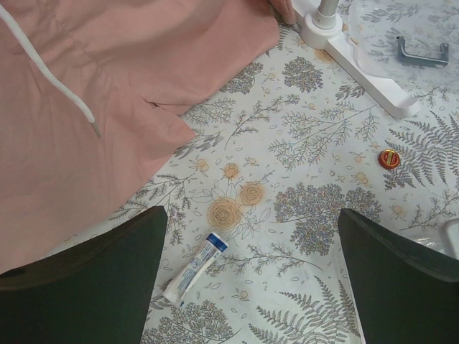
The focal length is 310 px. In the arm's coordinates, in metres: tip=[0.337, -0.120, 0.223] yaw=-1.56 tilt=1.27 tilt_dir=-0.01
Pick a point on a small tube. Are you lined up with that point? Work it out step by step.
Small tube: pixel (212, 247)
Going straight down, the gripper lands at: (244, 266)
Error right in the image: about -0.037 m
Error up in the image: about 0.018 m
Image right, in the arm's axes = (cos(yaw), sin(yaw)) = (cos(-1.56), sin(-1.56)) = (0.011, -1.000)
Image up, in the arm's axes = (-sin(yaw), cos(yaw)) = (1.000, 0.011)
Move = error right * image right + error up * image up = -0.037 * (0.011, -1.000) + 0.018 * (1.000, 0.011) = (0.018, 0.037) m
Goal = tip + move = (0.337, -0.120) + (0.018, 0.037) = (0.355, -0.083) m
Length of the move = sqrt(0.018^2 + 0.037^2) = 0.041 m
Lined up (within 0.02 m)? 0.041 >= 0.02, so no
